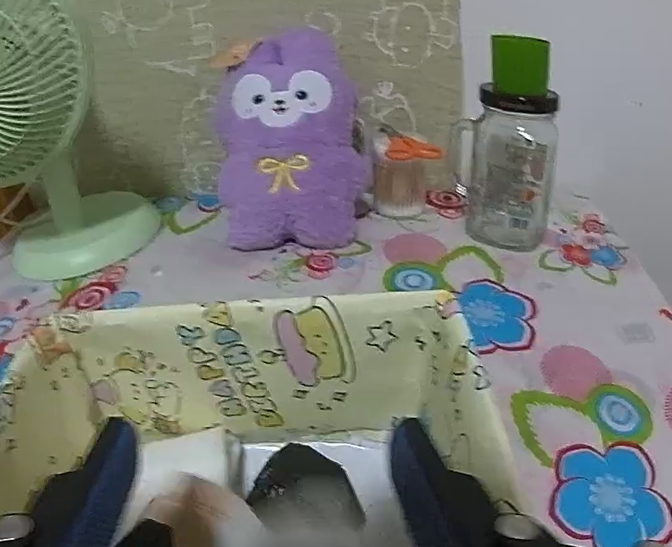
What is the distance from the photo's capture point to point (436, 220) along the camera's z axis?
1.646ft

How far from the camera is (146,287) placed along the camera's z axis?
0.42m

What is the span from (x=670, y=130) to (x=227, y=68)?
1.744 ft

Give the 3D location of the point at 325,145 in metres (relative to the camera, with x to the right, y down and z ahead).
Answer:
(-0.007, -0.114, 0.440)

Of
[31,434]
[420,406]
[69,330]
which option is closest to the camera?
[31,434]

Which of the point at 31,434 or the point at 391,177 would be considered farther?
the point at 391,177

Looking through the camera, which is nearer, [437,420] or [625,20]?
[437,420]

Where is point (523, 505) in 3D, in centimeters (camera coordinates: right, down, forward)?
(5.6, 6.5, 12.7)

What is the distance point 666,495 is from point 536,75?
1.055ft

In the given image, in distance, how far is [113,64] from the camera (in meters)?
0.51

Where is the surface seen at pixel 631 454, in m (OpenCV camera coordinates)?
(0.180, 0.102, 0.248)

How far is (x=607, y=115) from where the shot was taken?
20.17 inches

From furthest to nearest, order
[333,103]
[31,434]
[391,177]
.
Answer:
[391,177]
[333,103]
[31,434]

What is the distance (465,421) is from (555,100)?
32.2 cm

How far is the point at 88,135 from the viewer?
0.55 metres

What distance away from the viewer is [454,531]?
78mm

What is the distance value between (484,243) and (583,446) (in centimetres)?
23.6

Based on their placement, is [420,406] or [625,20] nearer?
[420,406]

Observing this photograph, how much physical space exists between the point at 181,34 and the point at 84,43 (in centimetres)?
18.8

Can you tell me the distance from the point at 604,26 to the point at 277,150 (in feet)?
1.31

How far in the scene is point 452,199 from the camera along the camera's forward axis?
542mm

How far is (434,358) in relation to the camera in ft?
0.73

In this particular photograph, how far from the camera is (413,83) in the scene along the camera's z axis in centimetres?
51.5
